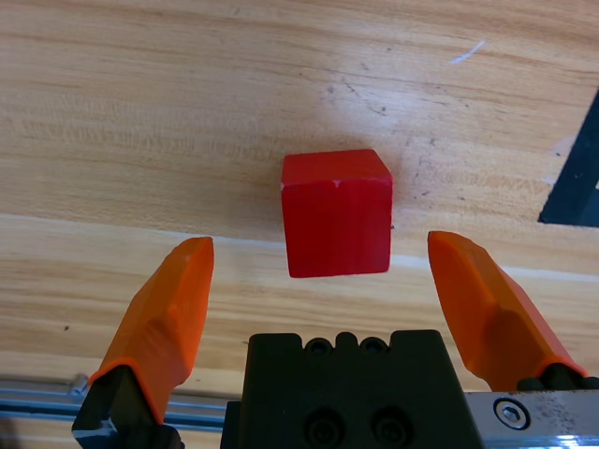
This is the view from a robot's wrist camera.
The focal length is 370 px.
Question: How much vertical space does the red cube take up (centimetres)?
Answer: ~4.1 cm

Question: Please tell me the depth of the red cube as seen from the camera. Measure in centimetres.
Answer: ~13.3 cm

